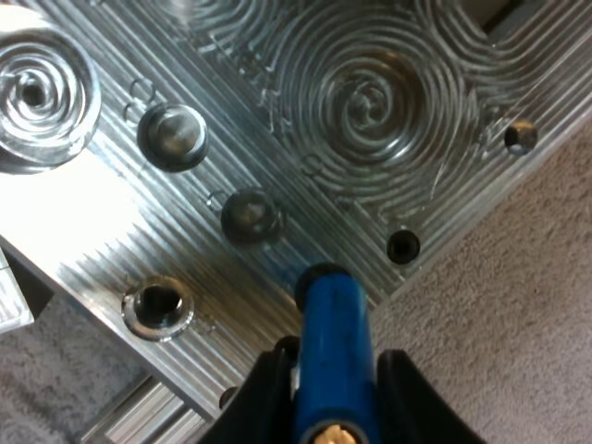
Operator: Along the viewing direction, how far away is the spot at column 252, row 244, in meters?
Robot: 0.160
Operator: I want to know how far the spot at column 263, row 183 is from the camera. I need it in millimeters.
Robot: 157
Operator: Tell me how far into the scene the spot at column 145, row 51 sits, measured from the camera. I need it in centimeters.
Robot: 14.5
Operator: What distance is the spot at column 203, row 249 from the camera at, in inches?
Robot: 6.2
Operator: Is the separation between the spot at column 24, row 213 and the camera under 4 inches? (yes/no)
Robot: No
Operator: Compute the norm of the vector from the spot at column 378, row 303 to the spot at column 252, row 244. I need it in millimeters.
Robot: 43
